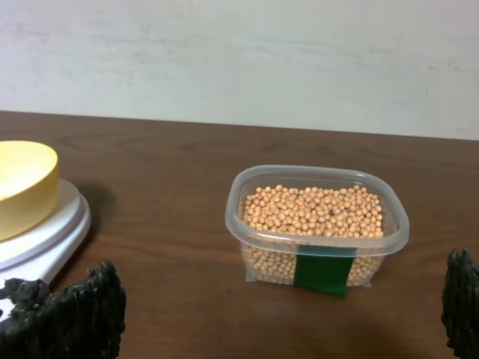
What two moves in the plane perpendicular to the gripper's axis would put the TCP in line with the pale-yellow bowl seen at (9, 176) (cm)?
It's 27.6 centimeters left and 6.5 centimeters down in the gripper's frame.

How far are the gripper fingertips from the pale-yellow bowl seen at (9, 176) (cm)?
Roughly 36.4 centimeters.

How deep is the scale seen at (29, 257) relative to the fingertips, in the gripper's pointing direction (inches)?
I'd say 5.9 inches.

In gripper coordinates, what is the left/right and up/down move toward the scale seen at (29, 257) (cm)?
To line the gripper up with the scale seen at (29, 257) in its own frame, it should move 21.3 centimeters left and 10.6 centimeters down.

